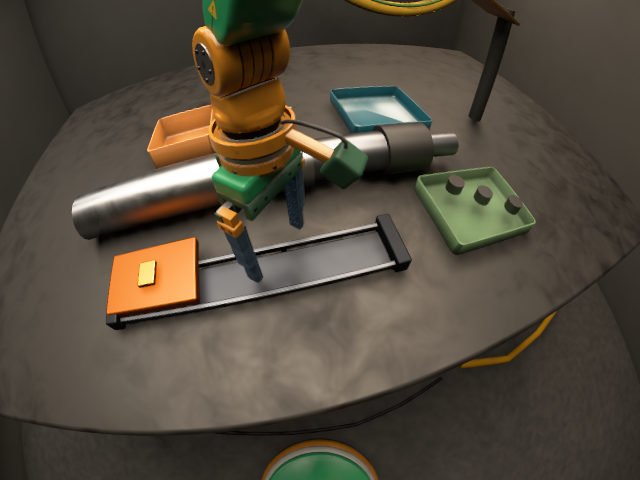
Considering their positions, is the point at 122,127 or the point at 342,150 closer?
the point at 342,150

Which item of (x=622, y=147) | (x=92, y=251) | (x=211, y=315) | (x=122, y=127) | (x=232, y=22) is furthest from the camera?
(x=622, y=147)

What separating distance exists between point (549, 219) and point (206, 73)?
583 mm

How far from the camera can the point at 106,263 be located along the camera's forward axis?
14.20 inches

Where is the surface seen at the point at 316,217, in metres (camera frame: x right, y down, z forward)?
(-0.005, -0.033, 0.411)

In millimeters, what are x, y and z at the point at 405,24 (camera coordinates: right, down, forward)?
(715, -1803, 1798)

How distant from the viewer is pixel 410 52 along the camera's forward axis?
3.040 feet

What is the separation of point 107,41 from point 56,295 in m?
2.12

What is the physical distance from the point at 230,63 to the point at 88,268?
0.42m

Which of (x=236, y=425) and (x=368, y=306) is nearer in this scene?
(x=236, y=425)

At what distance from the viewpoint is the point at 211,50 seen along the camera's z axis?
5.05 inches

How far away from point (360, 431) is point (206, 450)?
619 millimetres

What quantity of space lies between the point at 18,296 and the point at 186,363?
1.406ft

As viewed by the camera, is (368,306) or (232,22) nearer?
(232,22)

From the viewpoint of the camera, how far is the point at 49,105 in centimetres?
121.2

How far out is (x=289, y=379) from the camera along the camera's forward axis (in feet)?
0.92

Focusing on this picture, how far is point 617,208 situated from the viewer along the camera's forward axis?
446 millimetres

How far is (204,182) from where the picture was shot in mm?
364

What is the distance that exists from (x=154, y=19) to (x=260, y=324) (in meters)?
2.21

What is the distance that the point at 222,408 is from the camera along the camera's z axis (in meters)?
0.26

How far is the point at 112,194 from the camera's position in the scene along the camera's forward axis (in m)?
0.34

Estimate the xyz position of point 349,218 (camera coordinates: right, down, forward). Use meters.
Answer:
(0.043, -0.031, 0.409)

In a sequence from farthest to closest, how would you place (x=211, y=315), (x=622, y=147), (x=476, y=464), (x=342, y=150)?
(x=622, y=147)
(x=476, y=464)
(x=211, y=315)
(x=342, y=150)
